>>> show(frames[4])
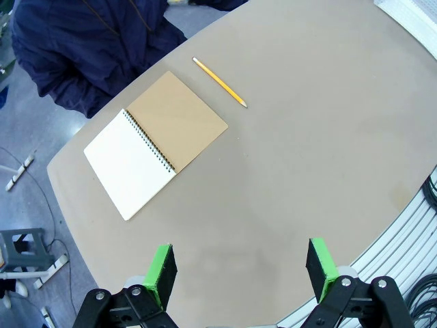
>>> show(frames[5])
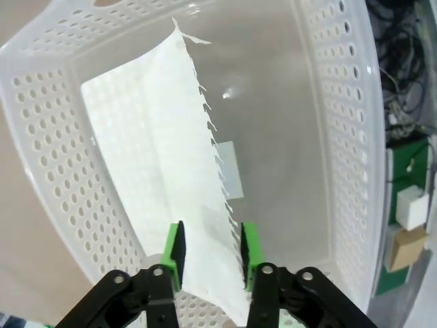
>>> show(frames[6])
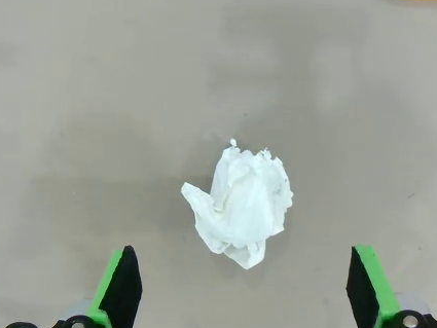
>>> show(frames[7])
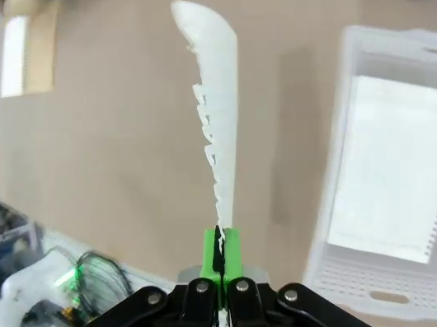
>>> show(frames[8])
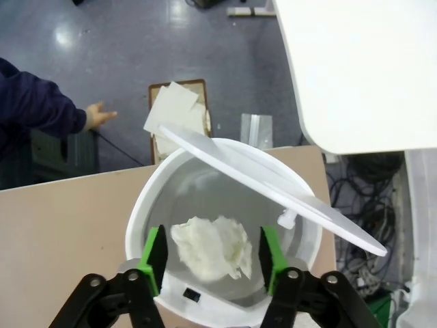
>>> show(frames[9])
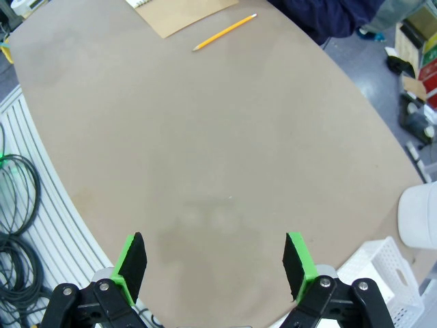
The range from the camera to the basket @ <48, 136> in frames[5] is 6in.
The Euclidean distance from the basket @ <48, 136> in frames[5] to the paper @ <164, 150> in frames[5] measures 4in.
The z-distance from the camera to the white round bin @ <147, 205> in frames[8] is 7in.
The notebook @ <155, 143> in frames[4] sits 19in from the camera.
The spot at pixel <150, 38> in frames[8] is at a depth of 48in.
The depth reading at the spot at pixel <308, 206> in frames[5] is 8in.
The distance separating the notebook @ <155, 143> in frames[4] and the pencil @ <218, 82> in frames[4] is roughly 7in.
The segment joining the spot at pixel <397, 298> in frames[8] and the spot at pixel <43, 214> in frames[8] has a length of 64in.
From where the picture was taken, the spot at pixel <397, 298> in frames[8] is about 41in away.
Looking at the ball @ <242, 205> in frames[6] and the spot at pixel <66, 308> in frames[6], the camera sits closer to the ball @ <242, 205> in frames[6].
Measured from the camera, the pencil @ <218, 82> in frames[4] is 19in away.
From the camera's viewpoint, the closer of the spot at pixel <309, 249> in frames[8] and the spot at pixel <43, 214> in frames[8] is the spot at pixel <309, 249> in frames[8].
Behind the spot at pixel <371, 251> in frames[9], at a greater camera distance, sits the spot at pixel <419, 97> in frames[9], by 40in.
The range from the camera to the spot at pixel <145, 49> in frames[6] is 8in.
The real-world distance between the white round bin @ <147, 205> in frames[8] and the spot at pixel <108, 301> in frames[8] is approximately 4in.
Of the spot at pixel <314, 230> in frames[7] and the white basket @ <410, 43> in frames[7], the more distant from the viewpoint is the spot at pixel <314, 230> in frames[7].
